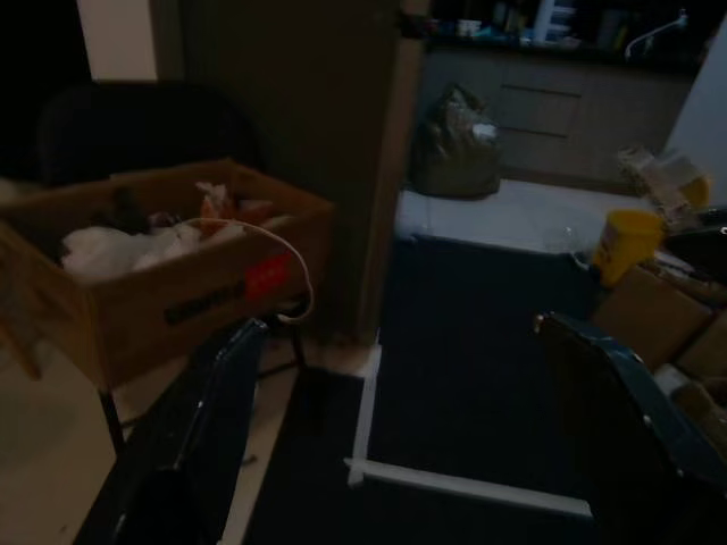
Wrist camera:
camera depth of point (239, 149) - 39 in
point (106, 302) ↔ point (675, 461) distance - 25 in
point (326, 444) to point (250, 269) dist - 20 in
